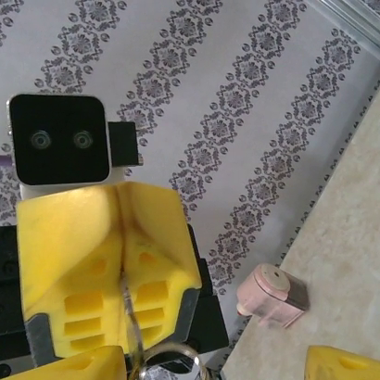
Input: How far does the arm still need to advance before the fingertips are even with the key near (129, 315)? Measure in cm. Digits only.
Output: 1.6
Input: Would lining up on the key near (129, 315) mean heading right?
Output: no
